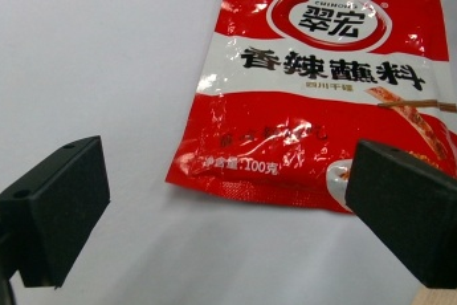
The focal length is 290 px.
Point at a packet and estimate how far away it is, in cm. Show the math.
Location: (325, 100)
Opposite edges: (192, 106), (456, 106)
Span in the image = 456 − 192 = 264 px
Real span ≈ 15.9 cm
Distance = focal length × real span ÷ span in the image = 290 × 15.9 ÷ 264 = 17.5 cm
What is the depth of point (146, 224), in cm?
14.4
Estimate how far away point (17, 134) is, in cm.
17.2
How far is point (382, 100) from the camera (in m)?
0.159
